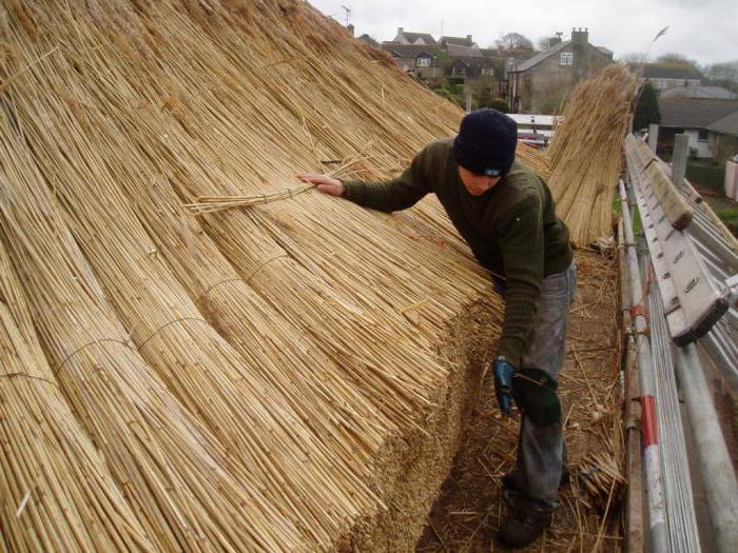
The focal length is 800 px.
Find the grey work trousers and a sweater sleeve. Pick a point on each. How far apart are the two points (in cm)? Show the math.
Grey work trousers: pixel (549, 361), depth: about 271.5 cm
Sweater sleeve: pixel (520, 275), depth: about 248.2 cm
Offset in the image plane: about 32.5 cm
Depth offset = 271.5 - 248.2 = 23.3 cm
Distance = sqrt(offset in the image plane^2 + depth offset^2) = sqrt(32.5^2 + 23.3^2) = 40.0 cm
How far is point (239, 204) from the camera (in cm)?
246.4
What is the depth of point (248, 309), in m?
2.18
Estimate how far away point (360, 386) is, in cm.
209.1
